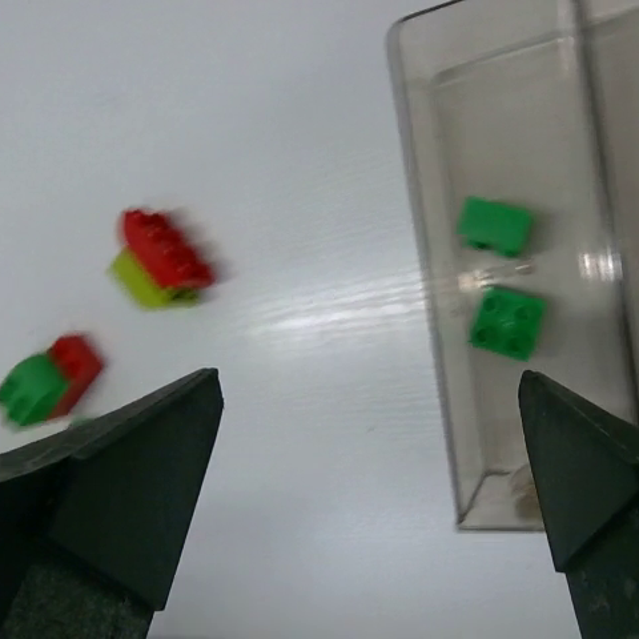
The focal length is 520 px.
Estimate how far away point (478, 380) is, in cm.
28.5
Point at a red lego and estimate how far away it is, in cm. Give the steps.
Location: (161, 249)
Edge pixels: (129, 209), (193, 288)
Size in the image = sqrt((193 - 129)^2 + (288 - 209)^2) = 102 px
True size: about 6.3 cm
Distance from the camera = focal length * true size / size in the image = 520 * 6.3 / 102 = 32.1 cm
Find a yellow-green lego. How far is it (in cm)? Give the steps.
Location: (127, 269)
Edge pixels: (111, 263), (181, 306)
Size in the image = sqrt((181 - 111)^2 + (306 - 263)^2) = 82 px
True size: about 5.0 cm
Distance from the camera = focal length * true size / size in the image = 520 * 5.0 / 82 = 31.7 cm
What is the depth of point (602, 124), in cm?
25.6
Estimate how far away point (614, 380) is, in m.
0.261
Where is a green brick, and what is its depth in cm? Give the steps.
Location: (28, 393)
Edge pixels: (6, 416), (56, 366)
Size in the image = sqrt((56 - 6)^2 + (416 - 366)^2) = 71 px
True size: about 4.8 cm
Distance from the camera = focal length * true size / size in the image = 520 * 4.8 / 71 = 35.2 cm
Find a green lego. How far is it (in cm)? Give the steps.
Location: (507, 322)
Edge pixels: (498, 353), (517, 292)
Size in the image = sqrt((517 - 498)^2 + (353 - 292)^2) = 64 px
True size: about 3.1 cm
Distance from the camera = focal length * true size / size in the image = 520 * 3.1 / 64 = 25.2 cm
